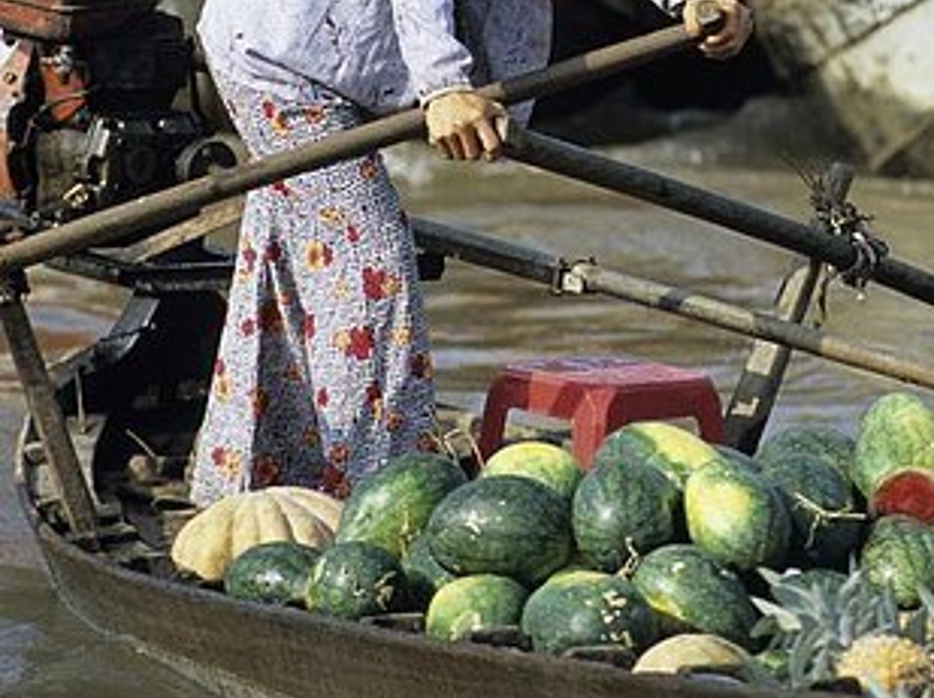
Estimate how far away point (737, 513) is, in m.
8.388
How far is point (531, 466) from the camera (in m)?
8.941
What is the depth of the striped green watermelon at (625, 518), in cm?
846.1
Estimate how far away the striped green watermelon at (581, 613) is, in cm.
808.2
